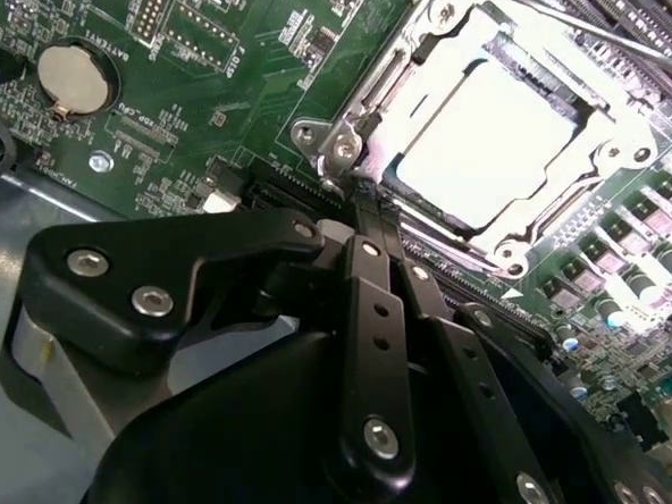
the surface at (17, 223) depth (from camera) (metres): 0.14
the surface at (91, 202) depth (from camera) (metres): 0.16
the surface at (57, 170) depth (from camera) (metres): 0.15
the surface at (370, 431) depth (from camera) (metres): 0.06
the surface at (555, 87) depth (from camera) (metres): 0.13
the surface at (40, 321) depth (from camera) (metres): 0.07
